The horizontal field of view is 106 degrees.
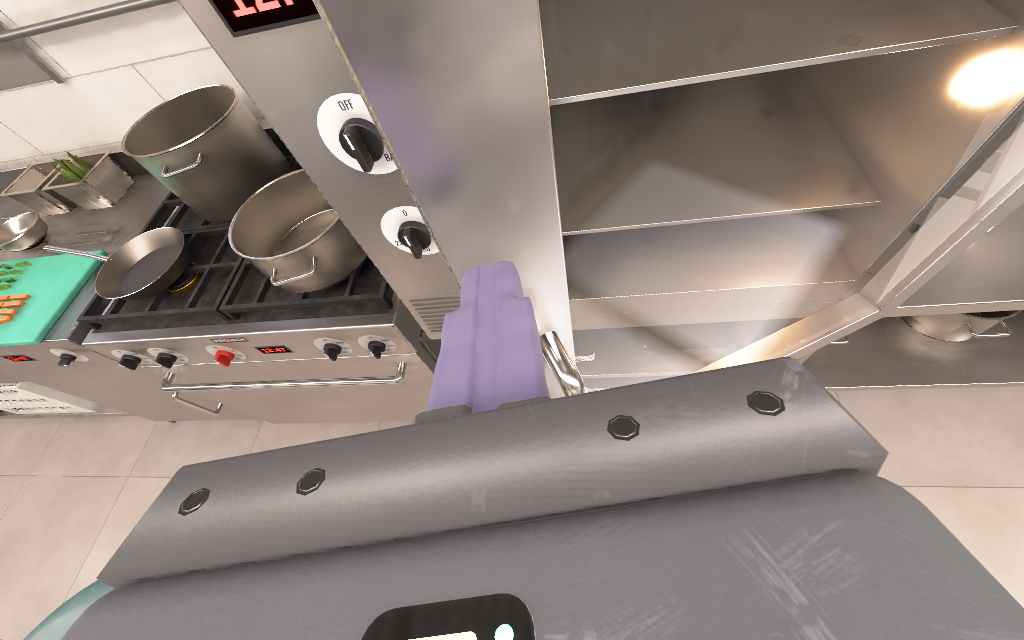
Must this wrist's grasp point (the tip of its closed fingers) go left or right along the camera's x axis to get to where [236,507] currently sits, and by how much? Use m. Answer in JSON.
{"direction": "left", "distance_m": 0.037}

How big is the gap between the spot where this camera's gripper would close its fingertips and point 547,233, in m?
0.055

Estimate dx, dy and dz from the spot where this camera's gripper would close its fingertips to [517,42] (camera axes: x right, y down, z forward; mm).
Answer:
(9, -73, -31)

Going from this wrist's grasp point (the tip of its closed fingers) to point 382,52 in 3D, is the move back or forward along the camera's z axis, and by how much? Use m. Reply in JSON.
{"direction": "back", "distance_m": 0.042}

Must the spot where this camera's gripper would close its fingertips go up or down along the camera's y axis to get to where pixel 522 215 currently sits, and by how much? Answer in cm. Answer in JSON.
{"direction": "up", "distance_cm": 3.4}

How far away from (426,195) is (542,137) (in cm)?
5.0

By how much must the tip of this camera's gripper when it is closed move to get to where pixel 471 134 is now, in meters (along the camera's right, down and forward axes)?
(-0.007, -0.053, -0.014)

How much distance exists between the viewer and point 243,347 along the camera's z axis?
1.008 meters

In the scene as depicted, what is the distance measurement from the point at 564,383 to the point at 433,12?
0.645 feet

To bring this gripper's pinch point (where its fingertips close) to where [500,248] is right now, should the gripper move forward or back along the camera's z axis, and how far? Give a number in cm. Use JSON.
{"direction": "forward", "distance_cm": 3.5}

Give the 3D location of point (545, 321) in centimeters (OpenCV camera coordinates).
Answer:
(2.2, 0.1, 25.5)

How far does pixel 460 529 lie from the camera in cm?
5.3

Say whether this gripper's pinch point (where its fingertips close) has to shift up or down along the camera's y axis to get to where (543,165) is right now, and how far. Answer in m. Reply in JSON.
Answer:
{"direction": "up", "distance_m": 0.050}

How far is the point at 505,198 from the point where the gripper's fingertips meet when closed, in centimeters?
4.1

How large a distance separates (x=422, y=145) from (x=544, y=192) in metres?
0.058

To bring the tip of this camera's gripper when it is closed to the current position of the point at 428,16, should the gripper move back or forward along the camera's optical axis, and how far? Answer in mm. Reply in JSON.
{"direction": "back", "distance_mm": 44}

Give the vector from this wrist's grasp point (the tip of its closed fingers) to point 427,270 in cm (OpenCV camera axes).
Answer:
(-13.1, -6.8, 48.6)

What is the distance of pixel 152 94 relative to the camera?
1.204 metres

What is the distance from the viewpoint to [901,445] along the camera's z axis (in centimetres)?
131.9

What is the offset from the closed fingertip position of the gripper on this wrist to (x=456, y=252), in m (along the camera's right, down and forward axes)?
(-0.018, -0.018, 0.026)
